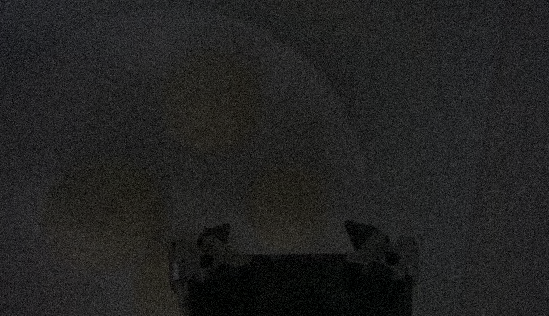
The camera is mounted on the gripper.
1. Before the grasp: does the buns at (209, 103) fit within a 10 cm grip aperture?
yes
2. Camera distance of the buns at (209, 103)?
about 24.9 cm
